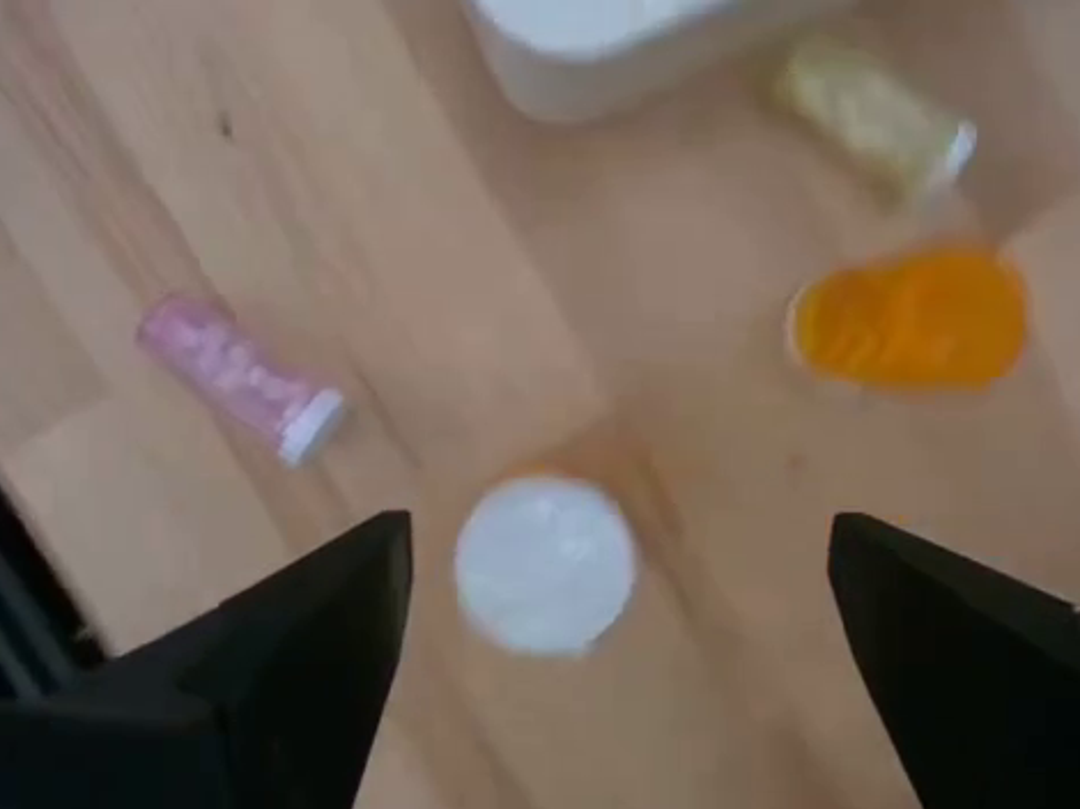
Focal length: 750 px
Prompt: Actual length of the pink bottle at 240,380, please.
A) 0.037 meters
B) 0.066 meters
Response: B

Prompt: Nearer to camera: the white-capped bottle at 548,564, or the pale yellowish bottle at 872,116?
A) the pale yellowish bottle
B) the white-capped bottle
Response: B

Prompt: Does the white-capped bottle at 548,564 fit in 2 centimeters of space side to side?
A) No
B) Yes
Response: A

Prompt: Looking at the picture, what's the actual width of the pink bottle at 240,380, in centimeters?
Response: 2.2 centimeters.

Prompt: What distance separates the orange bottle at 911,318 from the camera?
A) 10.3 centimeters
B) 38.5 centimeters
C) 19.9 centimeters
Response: C

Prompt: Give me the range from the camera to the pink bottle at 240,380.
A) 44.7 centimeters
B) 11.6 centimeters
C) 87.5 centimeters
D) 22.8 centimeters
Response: D

